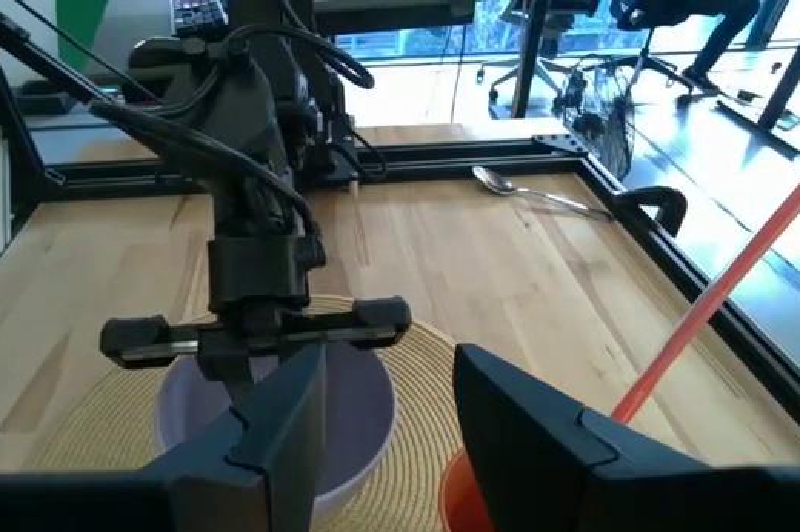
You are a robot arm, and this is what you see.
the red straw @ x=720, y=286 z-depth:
20.1 centimeters.
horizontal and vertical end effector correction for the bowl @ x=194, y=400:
Left 11.5 centimeters and down 14.0 centimeters.
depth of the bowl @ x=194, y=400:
33.5 centimeters.
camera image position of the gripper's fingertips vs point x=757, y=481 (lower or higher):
Higher.
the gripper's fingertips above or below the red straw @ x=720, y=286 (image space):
Below.
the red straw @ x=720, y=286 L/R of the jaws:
Right.
